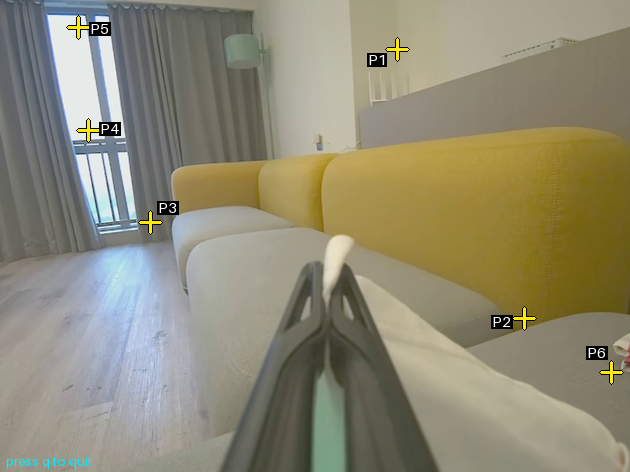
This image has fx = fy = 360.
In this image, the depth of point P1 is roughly 190cm.
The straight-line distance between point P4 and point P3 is 97cm.
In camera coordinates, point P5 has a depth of 312cm.
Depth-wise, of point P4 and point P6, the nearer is point P6.
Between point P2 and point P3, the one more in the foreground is point P2.
